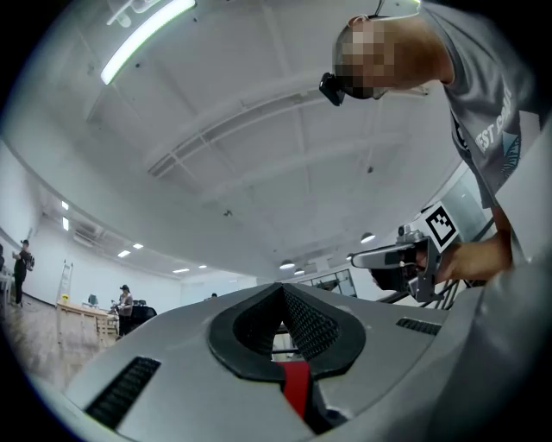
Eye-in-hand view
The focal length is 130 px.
Question: What's the depth to pixel (194, 236)?
A) 2.93 m B) 10.41 m C) 6.82 m D) 4.47 m
Answer: A

Question: Not the pixel distance, the real one: how far is pixel (185, 214) from pixel (205, 121)?
A) 1.26 m B) 0.42 m C) 0.73 m D) 2.18 m
Answer: D

Question: What's the distance to pixel (230, 124) from the camera position?
A) 1.75 m B) 2.78 m
Answer: A

Question: Give an estimate of the distance between pixel (225, 221) and pixel (318, 189).
A) 3.18 m B) 1.63 m
Answer: A

Question: Please give distance of pixel (194, 236) from pixel (230, 124).
A) 2.66 m B) 1.50 m
Answer: A

